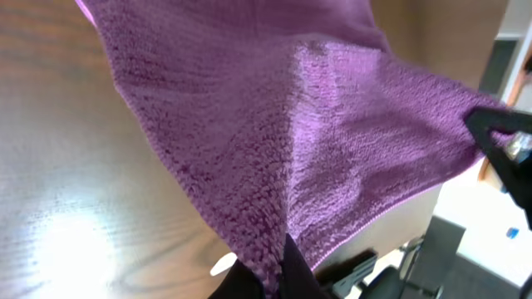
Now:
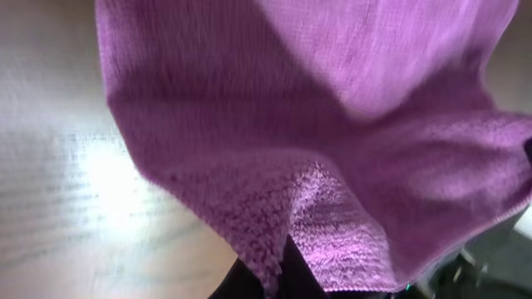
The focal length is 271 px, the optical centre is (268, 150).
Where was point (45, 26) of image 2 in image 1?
[107, 156]
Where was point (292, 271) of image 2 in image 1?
on the gripper
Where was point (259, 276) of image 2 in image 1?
on the gripper
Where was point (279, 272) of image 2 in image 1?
on the gripper
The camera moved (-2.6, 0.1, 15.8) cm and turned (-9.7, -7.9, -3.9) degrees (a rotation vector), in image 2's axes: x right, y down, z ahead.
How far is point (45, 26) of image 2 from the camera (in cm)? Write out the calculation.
In image 1: (107, 156)
Lens distortion: small
With the camera's turn undone = (107, 156) rotated by (9.7, 7.9, 3.9) degrees = (154, 102)
Shift in x = 154 − 45 = 109 px
Pixels from centre = 154 − 268 = -114 px
Depth = (focal length × move right − pixels from centre × move ahead) / shift = (271 × (-2.6) − (-114) × 15.8) / 109 = (-704.6 − (-1801.2)) / 109 = 1096.6 / 109 = 10.1 cm
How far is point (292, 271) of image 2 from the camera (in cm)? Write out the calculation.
In image 1: it moves with the camera, so can't triangulate
Depth ≈ 6.5 cm
